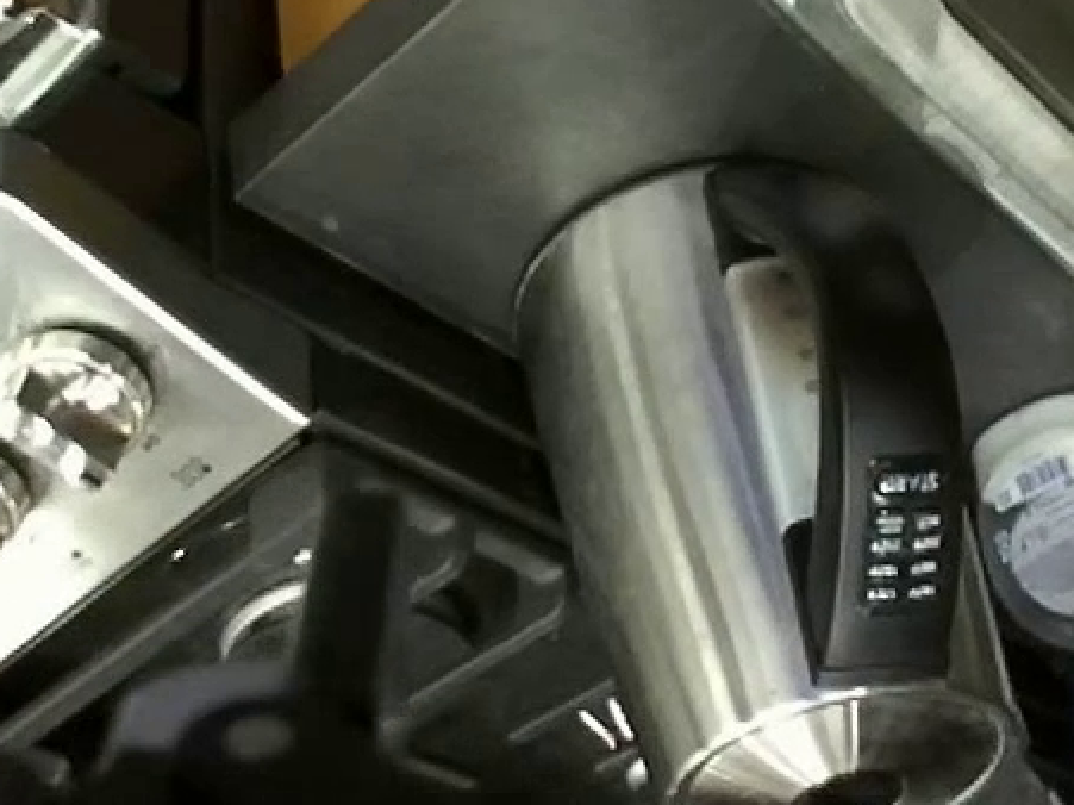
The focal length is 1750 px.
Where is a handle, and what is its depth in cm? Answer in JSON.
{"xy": [891, 467], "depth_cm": 49.6}
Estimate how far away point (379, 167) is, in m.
0.616
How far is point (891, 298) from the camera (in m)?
0.514
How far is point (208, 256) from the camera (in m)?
0.599
